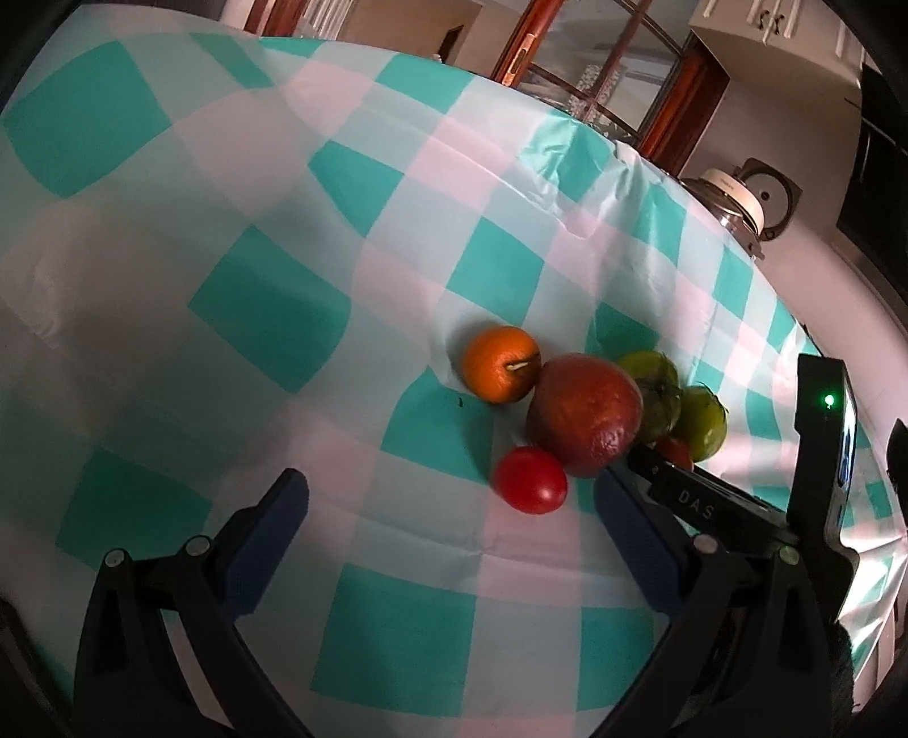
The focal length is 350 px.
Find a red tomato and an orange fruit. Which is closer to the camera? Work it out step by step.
Red tomato: at (531, 480), depth ~ 14.9 cm
Orange fruit: at (499, 367), depth ~ 18.5 cm
Compare the depths: 14.9 < 18.5
Closer: red tomato
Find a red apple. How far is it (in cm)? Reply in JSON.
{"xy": [584, 416], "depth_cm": 15.0}
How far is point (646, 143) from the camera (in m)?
1.03
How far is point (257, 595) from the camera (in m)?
0.06
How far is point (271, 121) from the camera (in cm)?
12.3
